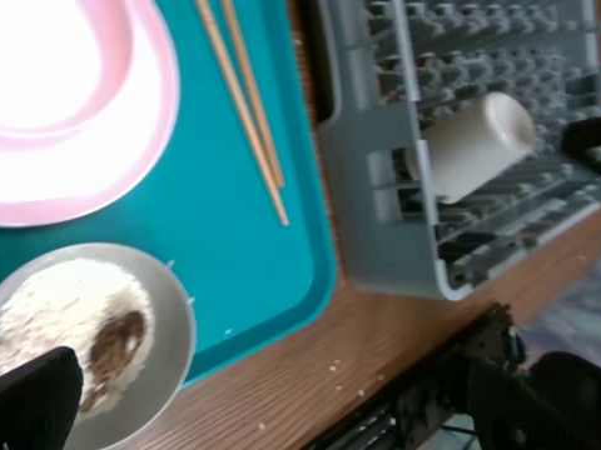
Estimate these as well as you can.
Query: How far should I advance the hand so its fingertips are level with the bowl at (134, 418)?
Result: 10.2 centimetres.
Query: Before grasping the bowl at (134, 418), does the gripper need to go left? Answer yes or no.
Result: yes
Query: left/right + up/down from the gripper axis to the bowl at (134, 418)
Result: Left by 8.7 centimetres, down by 14.5 centimetres.
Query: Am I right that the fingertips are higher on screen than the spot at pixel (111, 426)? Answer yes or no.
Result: Yes.
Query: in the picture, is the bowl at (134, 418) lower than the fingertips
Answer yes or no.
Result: Yes.
